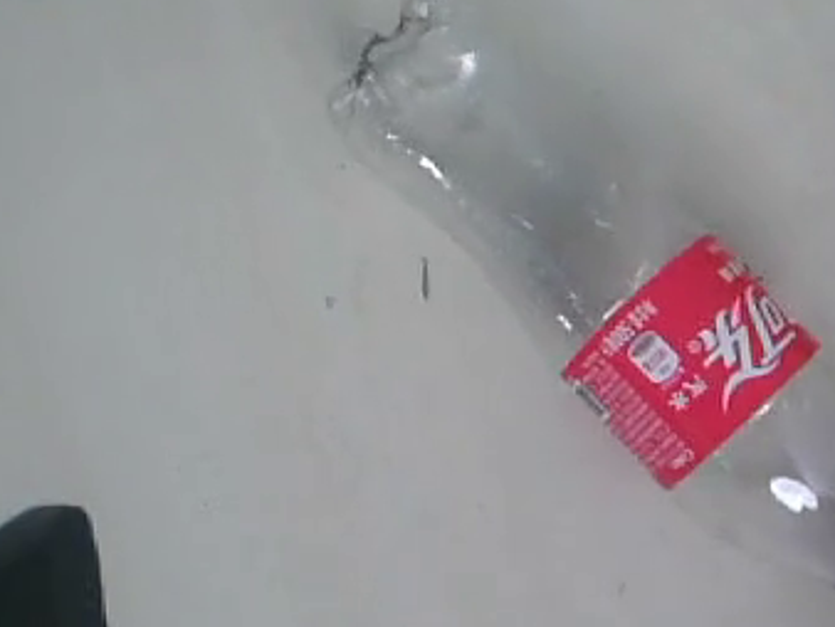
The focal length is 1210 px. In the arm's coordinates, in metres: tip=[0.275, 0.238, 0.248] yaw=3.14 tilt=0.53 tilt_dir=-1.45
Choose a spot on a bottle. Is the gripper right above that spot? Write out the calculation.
Bottle: at (648, 314)
Where the gripper would land: (577, 498)
Offset right in the image ≈ 0.020 m
Offset up in the image ≈ 0.052 m
Image right, in the arm's axes = (cos(yaw), sin(yaw)) = (cos(3.14), sin(3.14)) = (-1.000, 0.002)
Image up, in the arm's axes = (-sin(yaw), cos(yaw)) = (-0.002, -1.000)
Move = offset right * image right + offset up * image up = 0.020 * (-1.000, 0.002) + 0.052 * (-0.002, -1.000) = (-0.020, -0.052) m
Goal = tip + move = (0.275, 0.238) + (-0.020, -0.052) = (0.255, 0.186) m
Length of the move = sqrt((-0.020)^2 + (-0.052)^2) = 0.056 m
Lined up (within 0.02 m)? 0.056 >= 0.02, so no
